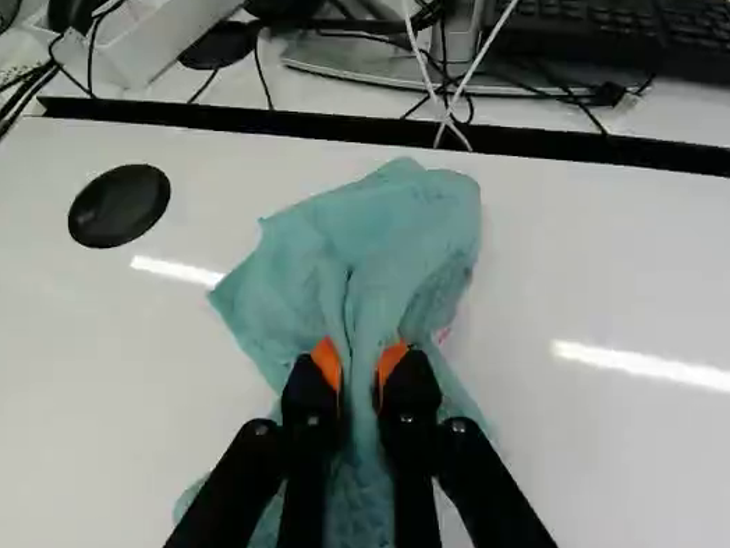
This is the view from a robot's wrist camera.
**Question:** Roughly how far is the black disc at pixel (119, 205) from the keyboard at pixel (651, 29) in the actual scene? No need to be exact.
**Answer:** 0.48 m.

**Question:** What's the depth of the spot at pixel (148, 268) in this frame? No need to be exact.
**Answer:** 0.25 m.

**Question:** From where the camera stands, is the black disc at pixel (119, 205) or the spot at pixel (700, 320) closer?
**Answer:** The spot at pixel (700, 320).

**Question:** how about the keyboard at pixel (651, 29), is it farther than 0.5 m from the camera
Write 1 for yes and 0 for no.
**Answer:** 0

**Question:** From the camera, how far is the spot at pixel (641, 162)? No need to be exact.
**Answer:** 0.28 m.

**Question:** depth of the spot at pixel (485, 375)
No need to be exact.
**Answer:** 0.20 m.

**Question:** Give an estimate of the distance between the spot at pixel (615, 53) and the spot at pixel (641, 162). No need to be exact.
**Answer:** 0.10 m.

**Question:** Estimate how far from the lens the spot at pixel (263, 290) is. No need to be exact.
**Answer:** 0.17 m.

